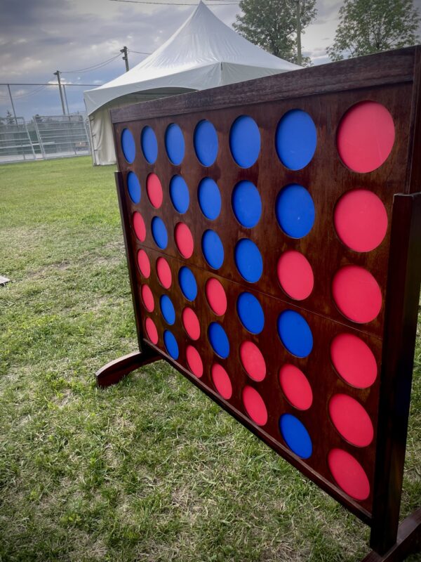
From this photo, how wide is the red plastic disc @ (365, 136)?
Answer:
0.16 meters
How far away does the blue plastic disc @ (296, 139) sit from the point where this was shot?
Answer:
1.36 meters
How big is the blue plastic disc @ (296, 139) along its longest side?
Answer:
0.15 meters
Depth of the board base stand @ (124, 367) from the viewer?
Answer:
2.56 meters
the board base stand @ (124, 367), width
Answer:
0.09 meters
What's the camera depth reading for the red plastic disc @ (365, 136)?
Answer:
1.21 meters
